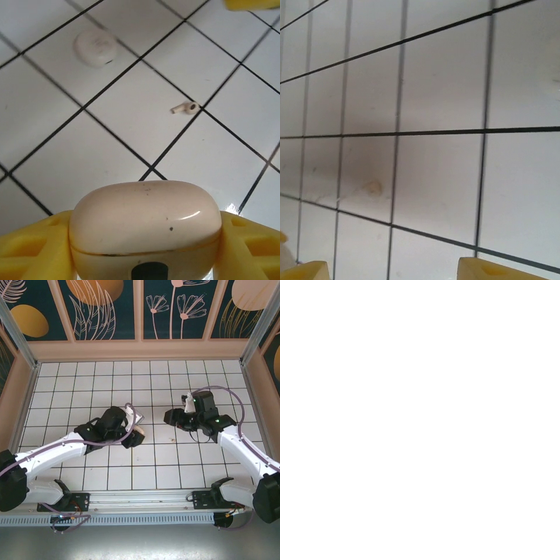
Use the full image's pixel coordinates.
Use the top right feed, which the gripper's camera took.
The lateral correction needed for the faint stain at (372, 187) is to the left.
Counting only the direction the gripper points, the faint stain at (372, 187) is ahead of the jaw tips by 217 mm.
